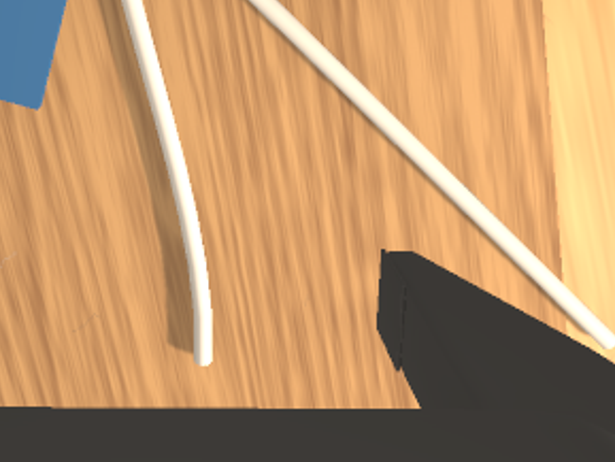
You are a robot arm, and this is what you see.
Give me the range from the camera to the spot at (177, 39).
Answer:
24.5 cm
From the spot at (413, 86), how far is the spot at (301, 207)?
Answer:
5.4 cm
So how far away from us is the spot at (260, 350) in this picture?
Answer:
29.1 cm
